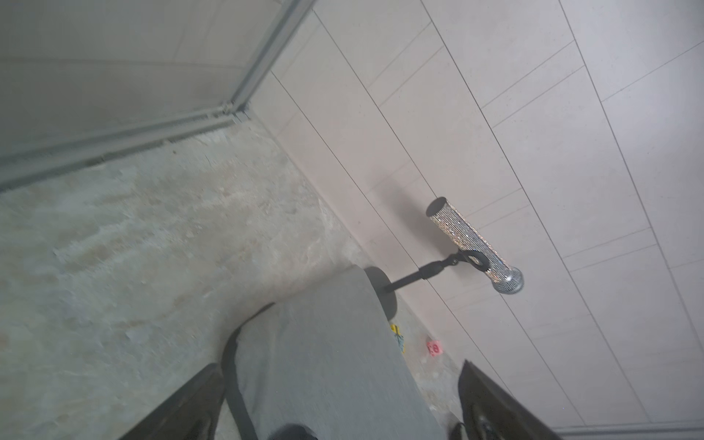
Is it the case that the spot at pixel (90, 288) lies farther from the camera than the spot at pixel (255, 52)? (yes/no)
No
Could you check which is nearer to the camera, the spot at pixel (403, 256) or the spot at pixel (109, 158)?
spot at pixel (109, 158)
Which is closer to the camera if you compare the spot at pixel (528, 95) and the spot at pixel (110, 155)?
spot at pixel (110, 155)
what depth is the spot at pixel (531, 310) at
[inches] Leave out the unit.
21.9
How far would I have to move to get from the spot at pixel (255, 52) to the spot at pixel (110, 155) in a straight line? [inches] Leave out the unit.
10.6
